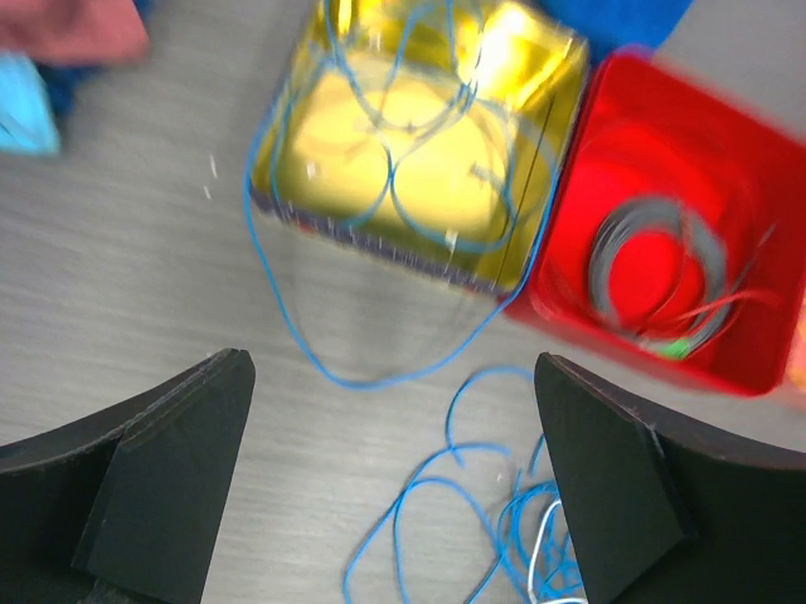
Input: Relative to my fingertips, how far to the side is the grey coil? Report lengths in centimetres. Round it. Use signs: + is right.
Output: 19
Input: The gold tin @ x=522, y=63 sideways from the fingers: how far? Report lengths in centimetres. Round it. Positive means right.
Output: 9
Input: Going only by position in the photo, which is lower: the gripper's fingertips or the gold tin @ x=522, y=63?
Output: the gripper's fingertips
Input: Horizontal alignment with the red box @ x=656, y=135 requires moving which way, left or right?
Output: right
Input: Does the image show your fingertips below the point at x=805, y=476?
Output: no
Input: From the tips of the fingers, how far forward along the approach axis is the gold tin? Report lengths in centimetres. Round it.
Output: 26
